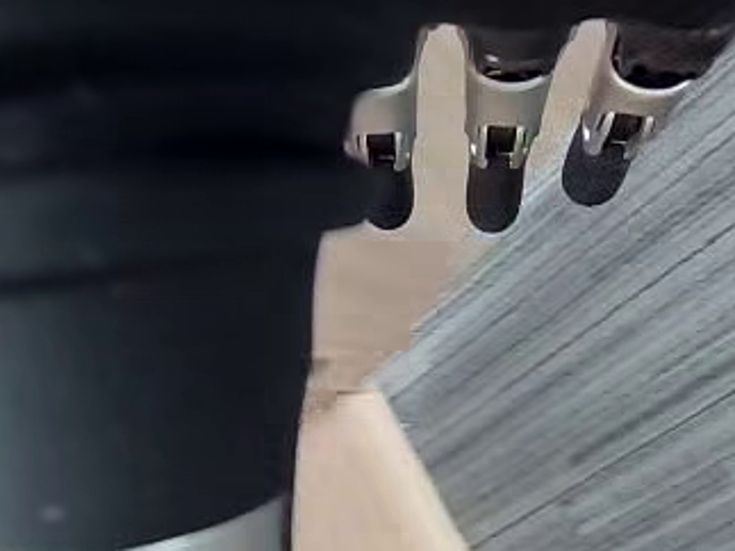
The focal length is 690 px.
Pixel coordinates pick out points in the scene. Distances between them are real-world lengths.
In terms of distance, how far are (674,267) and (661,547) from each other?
24.9cm

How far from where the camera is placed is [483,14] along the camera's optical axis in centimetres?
8.0

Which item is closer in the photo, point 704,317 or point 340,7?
point 340,7

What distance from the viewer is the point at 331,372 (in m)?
0.660

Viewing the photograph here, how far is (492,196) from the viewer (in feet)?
0.617

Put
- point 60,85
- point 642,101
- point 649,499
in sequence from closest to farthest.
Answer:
point 60,85 < point 642,101 < point 649,499

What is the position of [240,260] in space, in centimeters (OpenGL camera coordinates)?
(-1.1, 0.1, -5.8)

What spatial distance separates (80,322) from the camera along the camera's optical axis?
0.176 feet

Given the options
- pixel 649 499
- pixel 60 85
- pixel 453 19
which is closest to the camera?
pixel 60 85

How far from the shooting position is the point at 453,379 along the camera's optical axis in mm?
719

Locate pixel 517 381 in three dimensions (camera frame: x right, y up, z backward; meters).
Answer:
(0.150, -0.106, -0.676)

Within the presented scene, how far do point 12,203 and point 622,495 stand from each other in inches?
25.18

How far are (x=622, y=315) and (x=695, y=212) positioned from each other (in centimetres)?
10.7

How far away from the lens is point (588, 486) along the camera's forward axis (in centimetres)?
61.9

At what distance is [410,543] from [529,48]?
606 millimetres

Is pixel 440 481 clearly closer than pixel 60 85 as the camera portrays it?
No

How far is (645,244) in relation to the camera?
62.7 centimetres

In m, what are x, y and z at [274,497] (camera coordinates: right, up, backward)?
(-0.009, -0.021, -0.064)

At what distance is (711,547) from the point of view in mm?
551

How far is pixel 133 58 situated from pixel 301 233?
0.061 feet

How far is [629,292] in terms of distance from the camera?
627 millimetres

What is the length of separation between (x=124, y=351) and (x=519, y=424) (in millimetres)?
651
